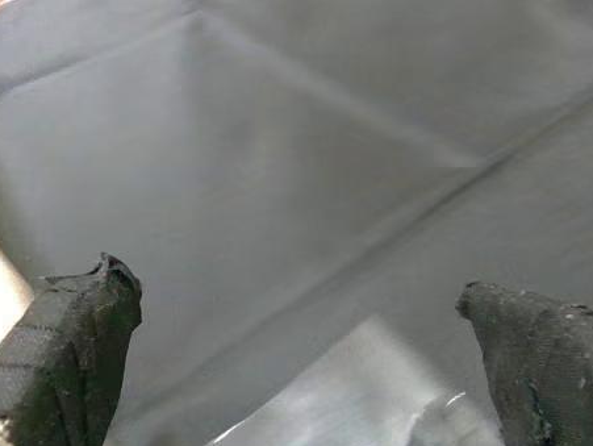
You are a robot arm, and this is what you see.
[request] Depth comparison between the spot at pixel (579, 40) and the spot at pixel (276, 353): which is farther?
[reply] spot at pixel (579, 40)
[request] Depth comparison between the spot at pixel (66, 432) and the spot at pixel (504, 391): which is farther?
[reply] spot at pixel (504, 391)
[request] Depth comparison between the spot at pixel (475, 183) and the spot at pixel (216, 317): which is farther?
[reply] spot at pixel (475, 183)
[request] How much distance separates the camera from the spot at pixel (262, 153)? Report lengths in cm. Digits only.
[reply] 26.6
